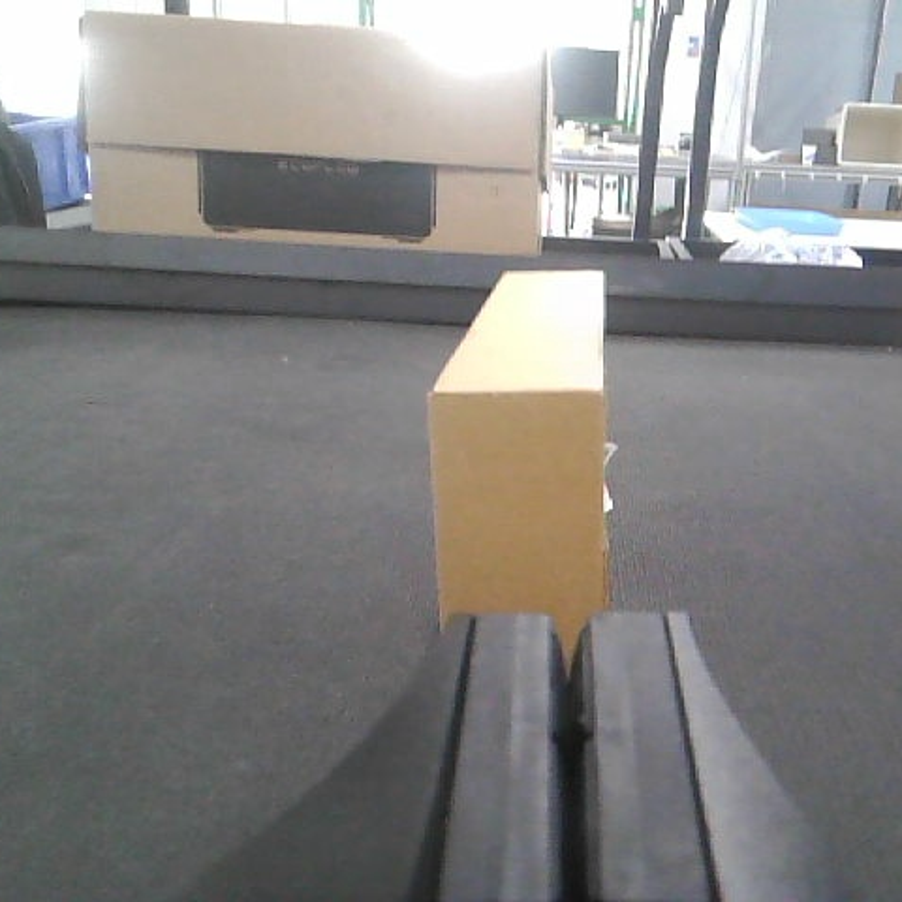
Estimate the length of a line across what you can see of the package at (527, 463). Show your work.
True size ≈ 6.0 cm
Endpoints: (431, 463), (607, 463)
Size in pixels = 607 - 431 = 176 px
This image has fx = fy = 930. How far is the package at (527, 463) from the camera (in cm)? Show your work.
Distance from the camera = focal length · true size / size in pixels = 930 · 6.0 / 176 = 31.7 cm
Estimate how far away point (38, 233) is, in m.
0.974
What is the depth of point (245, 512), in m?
0.542
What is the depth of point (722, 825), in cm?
7.8
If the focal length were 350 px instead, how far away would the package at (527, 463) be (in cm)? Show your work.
Distance from the camera = focal length · true size / size in pixels = 350 · 6.0 / 176 = 11.9 cm
